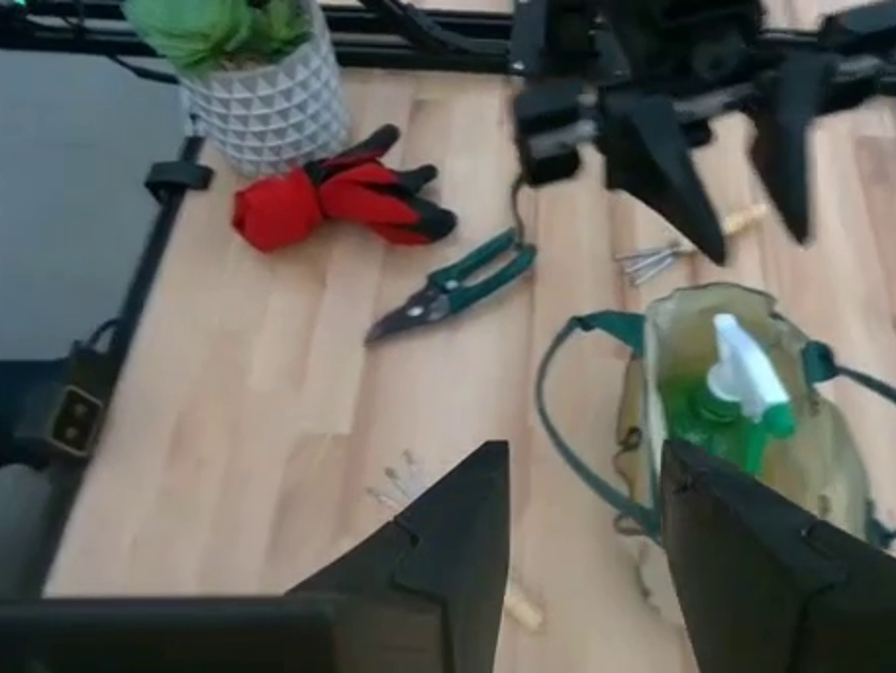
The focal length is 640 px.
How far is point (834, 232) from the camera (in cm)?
60.1
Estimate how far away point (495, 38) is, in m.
0.693
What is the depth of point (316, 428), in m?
0.503
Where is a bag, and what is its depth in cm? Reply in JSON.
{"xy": [812, 462], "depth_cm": 38.9}
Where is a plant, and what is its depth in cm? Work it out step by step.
Pixel: (210, 36)
Opposite edges: (142, 37), (308, 37)
Span in the image = 308 - 142 = 166 px
True span ≈ 12.3 cm
Distance from the camera = focal length · true span / span in the image = 640 · 12.3 / 166 = 47.4 cm
